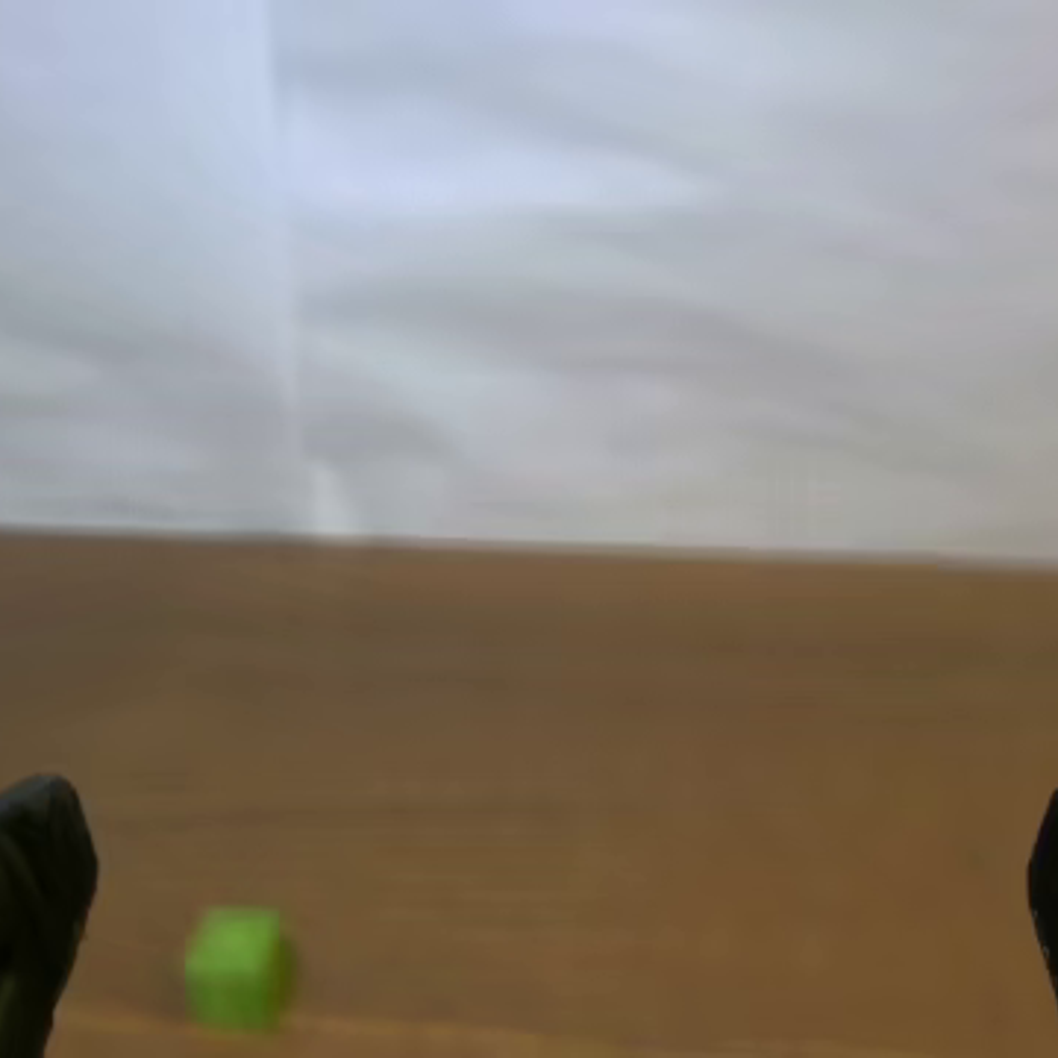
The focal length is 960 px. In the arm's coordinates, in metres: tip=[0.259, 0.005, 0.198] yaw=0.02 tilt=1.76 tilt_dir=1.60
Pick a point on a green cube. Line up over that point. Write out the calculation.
Green cube: pixel (218, 971)
Spot straight below the gripper: below the picture
Gap right in the picture ≈ -0.126 m
Gap up in the picture ≈ 0.147 m
Picture right, in the arm's axes = (cos(yaw), sin(yaw)) = (cos(0.02), sin(0.02)) = (1.000, 0.020)
Picture up, in the arm's axes = (-sin(yaw), cos(yaw)) = (-0.020, 1.000)
Move = gap right * picture right + gap up * picture up = -0.126 * (1.000, 0.020) + 0.147 * (-0.020, 1.000) = (-0.129, 0.144) m
Target = tip + move = (0.259, 0.005) + (-0.129, 0.144) = (0.130, 0.149) m
Length of the move = sqrt((-0.129)^2 + 0.144^2) = 0.193 m
Lined up already (within 0.02 m)? 0.193 >= 0.02, so no
